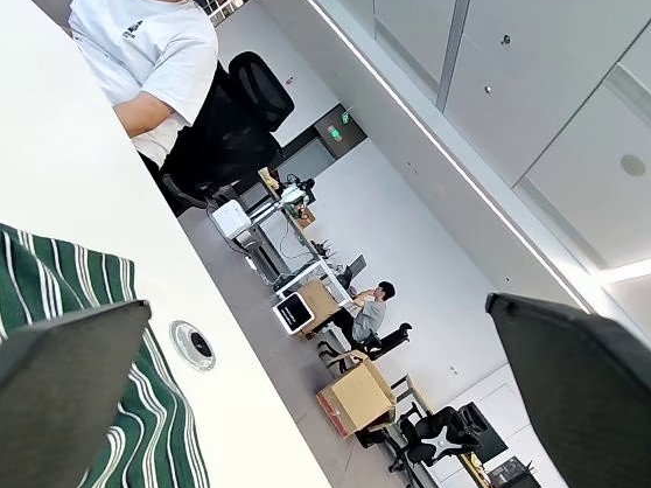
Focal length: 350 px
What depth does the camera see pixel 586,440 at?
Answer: 5.9 cm
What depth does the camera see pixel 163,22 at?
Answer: 104.6 cm
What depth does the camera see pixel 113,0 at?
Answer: 103.5 cm
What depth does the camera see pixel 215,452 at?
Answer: 29.3 cm
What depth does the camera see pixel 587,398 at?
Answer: 5.9 cm
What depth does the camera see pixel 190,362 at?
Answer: 34.8 cm
